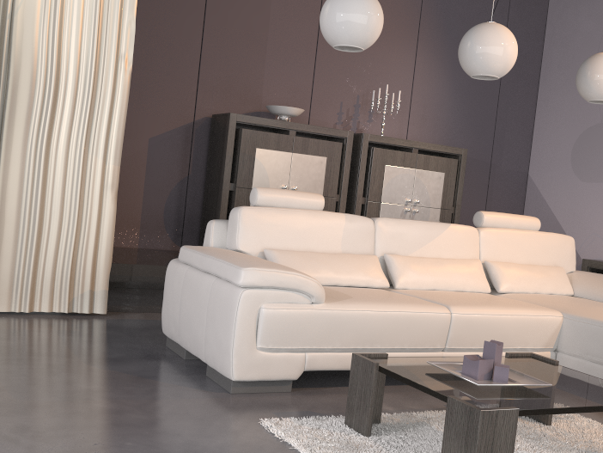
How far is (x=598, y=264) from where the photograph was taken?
6.19m

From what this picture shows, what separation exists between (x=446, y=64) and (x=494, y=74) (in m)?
3.02

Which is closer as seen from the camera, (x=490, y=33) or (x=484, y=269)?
(x=490, y=33)

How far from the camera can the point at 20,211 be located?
420 cm

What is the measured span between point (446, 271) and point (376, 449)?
1793mm

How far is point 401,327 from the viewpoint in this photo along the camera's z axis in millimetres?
3429

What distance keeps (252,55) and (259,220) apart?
8.45 ft

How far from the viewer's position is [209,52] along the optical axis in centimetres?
584

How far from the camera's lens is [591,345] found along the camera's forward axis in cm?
375

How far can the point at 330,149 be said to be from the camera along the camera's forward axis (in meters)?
5.95

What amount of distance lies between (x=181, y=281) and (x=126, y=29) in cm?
165

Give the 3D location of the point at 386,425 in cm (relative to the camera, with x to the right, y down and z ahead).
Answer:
(32, 75, 288)

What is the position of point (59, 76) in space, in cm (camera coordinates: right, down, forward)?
(-136, -85, 424)

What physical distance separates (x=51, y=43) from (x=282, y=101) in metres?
2.34

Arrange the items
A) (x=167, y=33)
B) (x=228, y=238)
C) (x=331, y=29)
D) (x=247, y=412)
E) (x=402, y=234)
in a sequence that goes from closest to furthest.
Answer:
(x=247, y=412), (x=331, y=29), (x=228, y=238), (x=402, y=234), (x=167, y=33)

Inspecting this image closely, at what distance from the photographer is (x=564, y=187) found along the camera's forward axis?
7.08 metres

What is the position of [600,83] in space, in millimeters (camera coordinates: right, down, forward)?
(1698, -810, 4366)

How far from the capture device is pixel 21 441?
232 cm

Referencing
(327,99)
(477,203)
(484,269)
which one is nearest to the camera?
(484,269)

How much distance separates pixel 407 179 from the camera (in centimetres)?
632

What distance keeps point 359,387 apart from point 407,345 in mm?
749

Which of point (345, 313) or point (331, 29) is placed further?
point (331, 29)

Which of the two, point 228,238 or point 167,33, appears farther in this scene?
point 167,33
